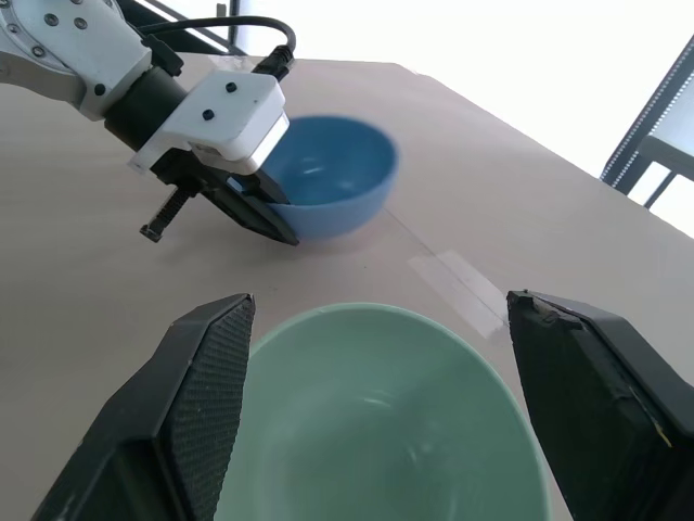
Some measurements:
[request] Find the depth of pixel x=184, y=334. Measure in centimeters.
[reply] 7.4 centimeters
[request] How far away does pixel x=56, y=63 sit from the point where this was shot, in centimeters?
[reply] 20.0 centimeters
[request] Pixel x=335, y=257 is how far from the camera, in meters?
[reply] 0.342 meters
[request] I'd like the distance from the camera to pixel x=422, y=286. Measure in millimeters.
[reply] 347 millimeters
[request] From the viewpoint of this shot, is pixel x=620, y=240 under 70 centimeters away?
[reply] yes
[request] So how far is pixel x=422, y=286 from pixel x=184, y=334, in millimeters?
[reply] 289 millimeters
